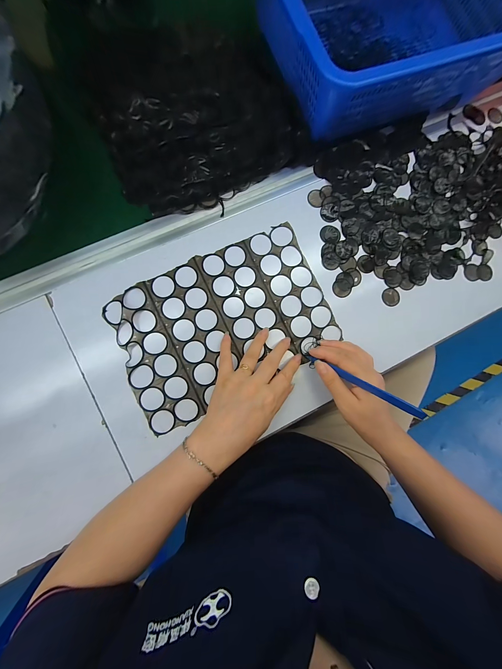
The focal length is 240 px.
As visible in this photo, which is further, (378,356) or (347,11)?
(347,11)

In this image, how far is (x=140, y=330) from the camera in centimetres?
31.6

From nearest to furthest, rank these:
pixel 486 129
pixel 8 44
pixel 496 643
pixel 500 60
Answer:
pixel 496 643
pixel 8 44
pixel 500 60
pixel 486 129

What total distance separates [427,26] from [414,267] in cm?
43.3

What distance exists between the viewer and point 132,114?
32.6 centimetres

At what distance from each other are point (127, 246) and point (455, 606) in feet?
1.520

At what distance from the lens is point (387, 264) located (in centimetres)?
36.3

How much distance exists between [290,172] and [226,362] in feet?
0.988

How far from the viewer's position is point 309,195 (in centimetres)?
35.9

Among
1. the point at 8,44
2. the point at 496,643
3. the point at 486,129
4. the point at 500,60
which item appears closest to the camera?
the point at 496,643

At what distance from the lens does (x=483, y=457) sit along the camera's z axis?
1124 millimetres

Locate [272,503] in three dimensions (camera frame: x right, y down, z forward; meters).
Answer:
(0.024, 0.184, 0.260)

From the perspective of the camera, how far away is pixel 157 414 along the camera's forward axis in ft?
1.027

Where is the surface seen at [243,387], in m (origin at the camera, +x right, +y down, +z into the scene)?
(-0.009, 0.061, 0.275)

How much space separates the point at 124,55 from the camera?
0.341 m

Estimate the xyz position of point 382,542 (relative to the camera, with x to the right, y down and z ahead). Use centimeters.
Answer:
(10.8, 17.1, 19.6)

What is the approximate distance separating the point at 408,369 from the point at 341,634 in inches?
18.15

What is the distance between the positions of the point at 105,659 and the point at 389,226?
0.540m

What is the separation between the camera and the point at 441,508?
0.877 ft

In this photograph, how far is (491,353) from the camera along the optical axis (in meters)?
1.173

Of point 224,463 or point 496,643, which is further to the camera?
point 224,463

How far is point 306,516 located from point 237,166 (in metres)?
0.445

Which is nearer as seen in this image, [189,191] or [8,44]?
[8,44]
